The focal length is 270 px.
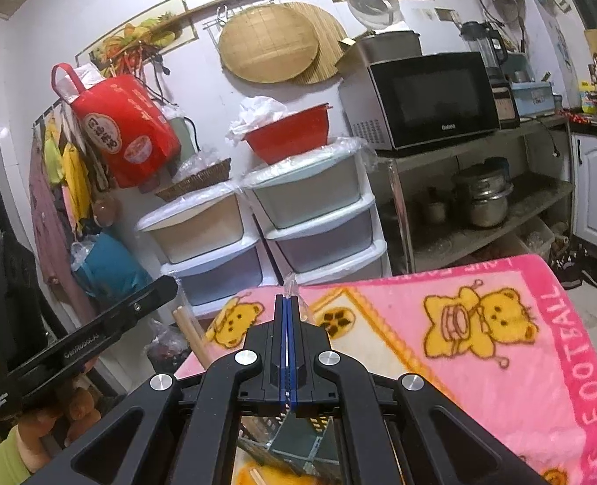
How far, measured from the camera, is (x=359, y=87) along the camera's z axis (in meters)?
0.743

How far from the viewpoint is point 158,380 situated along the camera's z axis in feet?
0.211

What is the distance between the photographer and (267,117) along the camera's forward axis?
78.1cm

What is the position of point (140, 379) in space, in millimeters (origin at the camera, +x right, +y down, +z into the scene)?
(-940, 833, 1261)

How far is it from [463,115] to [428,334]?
63.2cm

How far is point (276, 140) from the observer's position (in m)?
0.709

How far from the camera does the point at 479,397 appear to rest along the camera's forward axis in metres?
0.256

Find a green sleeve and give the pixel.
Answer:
(3, 471)

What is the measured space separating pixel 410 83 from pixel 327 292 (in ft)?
2.008

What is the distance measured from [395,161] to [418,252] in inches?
14.48

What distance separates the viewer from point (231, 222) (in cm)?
77.4

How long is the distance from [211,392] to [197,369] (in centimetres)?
53.5

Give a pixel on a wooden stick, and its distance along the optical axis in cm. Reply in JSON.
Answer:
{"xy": [194, 335], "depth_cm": 18.7}

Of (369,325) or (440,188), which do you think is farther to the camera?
(440,188)

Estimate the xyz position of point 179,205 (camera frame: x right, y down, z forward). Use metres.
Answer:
(-0.330, -0.102, 0.696)

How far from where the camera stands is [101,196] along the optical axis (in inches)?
35.54

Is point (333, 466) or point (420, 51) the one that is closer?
point (333, 466)

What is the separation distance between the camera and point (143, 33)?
0.731 metres
